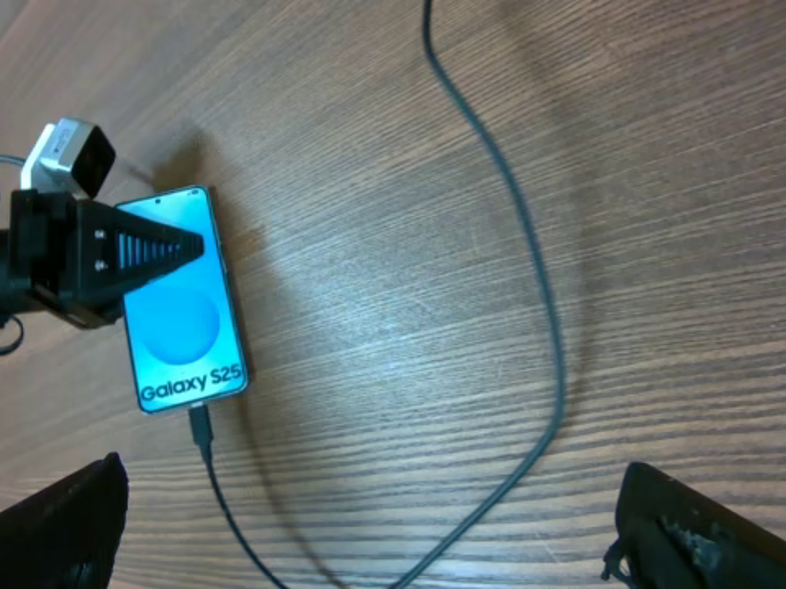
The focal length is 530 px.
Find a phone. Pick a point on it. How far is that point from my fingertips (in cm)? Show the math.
Where the fingertips would meet: pixel (370, 488), depth ≈ 9.5 cm
Phone: pixel (182, 328), depth ≈ 33.5 cm
Ahead = object depth − fingertip depth = 33.5 − 9.5 = 24.0 cm
Right of the fingertips ≈ -11.9 cm
Down from the fingertips ≈ -1.3 cm
Total distance = √(ahead² + right² + down²) = √(24.0² + (-11.9)² + (-1.3)²) = 26.8 cm
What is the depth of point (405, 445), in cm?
26.9
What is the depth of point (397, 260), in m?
0.28
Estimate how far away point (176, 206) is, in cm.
35.5
